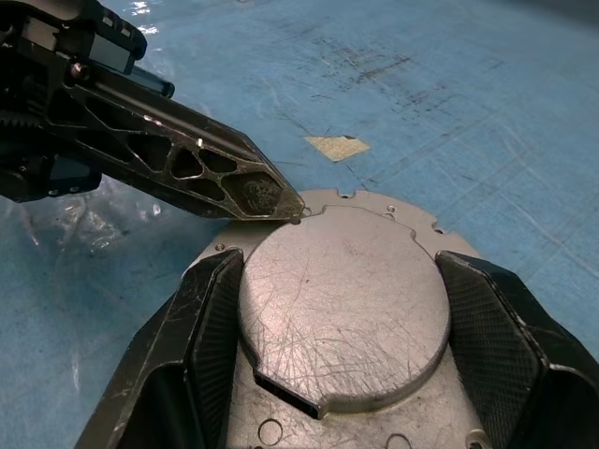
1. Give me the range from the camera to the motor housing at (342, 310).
91 mm
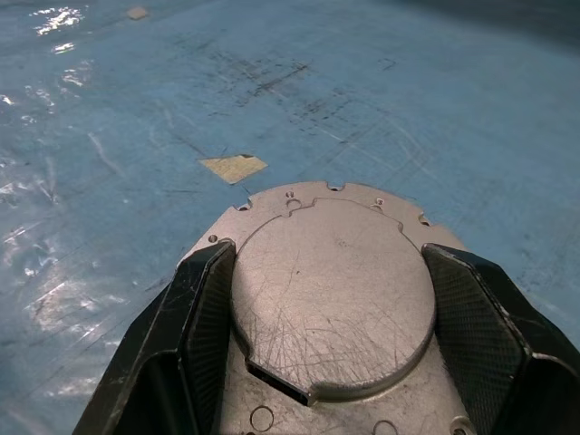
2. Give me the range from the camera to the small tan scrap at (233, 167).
191 mm
